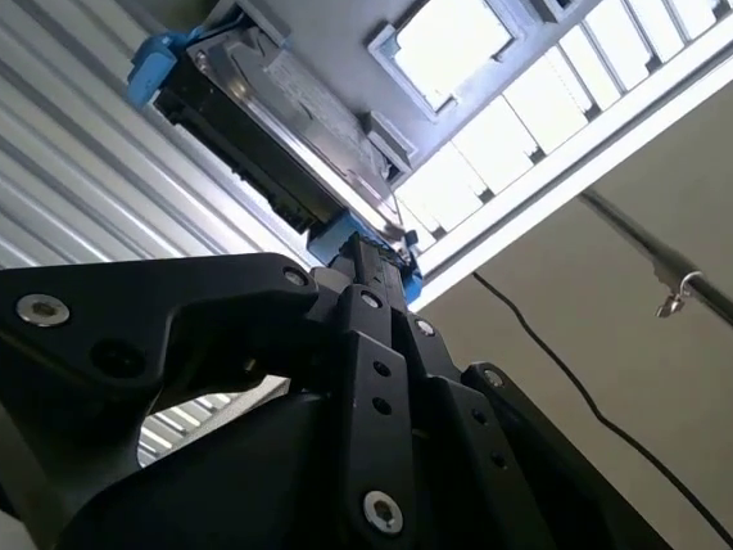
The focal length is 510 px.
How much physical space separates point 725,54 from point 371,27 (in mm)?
206

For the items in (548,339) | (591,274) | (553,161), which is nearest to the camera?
(553,161)

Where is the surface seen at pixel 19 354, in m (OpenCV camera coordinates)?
(-0.045, 0.010, 0.064)

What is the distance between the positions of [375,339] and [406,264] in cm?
7.4

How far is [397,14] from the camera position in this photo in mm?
272

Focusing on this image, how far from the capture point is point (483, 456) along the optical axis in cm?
8.2

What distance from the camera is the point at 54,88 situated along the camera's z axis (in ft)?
0.948

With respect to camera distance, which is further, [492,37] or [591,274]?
[591,274]

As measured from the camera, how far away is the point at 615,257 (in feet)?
3.721

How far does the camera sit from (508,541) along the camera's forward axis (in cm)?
6.7

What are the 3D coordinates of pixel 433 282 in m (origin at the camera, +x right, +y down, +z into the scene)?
(0.048, 0.005, 0.368)

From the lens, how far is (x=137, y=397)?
0.068m

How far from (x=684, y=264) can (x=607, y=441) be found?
4.066ft

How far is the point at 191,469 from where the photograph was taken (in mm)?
65

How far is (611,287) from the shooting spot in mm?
1180

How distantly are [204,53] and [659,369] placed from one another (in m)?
1.428

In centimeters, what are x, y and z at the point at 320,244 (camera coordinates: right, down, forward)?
(-1.6, -1.0, 17.5)

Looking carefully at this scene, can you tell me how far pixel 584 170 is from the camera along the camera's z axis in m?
0.328

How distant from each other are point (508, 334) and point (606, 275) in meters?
0.295

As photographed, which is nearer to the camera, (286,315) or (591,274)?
(286,315)

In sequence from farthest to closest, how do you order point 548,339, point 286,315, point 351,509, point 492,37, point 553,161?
point 548,339
point 553,161
point 492,37
point 286,315
point 351,509

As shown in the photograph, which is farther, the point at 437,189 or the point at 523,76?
the point at 437,189

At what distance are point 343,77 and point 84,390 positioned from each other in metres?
0.257
